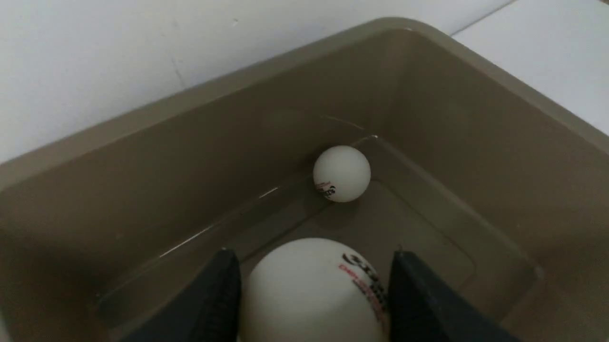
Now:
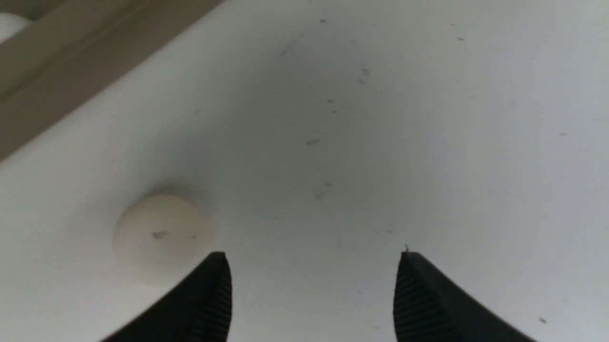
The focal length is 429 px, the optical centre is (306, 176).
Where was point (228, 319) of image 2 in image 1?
on the gripper
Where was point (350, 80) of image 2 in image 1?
out of view
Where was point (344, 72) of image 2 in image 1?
out of view
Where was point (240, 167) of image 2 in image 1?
out of view
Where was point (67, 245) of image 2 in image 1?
out of view
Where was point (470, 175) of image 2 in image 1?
out of view
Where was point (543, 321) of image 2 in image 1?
out of view
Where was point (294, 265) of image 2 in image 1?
out of view
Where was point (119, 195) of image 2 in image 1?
out of view
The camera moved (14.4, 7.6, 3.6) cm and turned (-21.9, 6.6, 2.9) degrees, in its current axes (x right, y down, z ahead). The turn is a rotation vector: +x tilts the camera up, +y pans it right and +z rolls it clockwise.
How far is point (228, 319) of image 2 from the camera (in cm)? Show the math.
Same point in image 1: it moves with the camera, so can't triangulate
Estimated depth ≈ 11.2 cm
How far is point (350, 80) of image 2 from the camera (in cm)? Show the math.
Same point in image 1: out of view, so can't triangulate
Estimated depth ≈ 26.3 cm
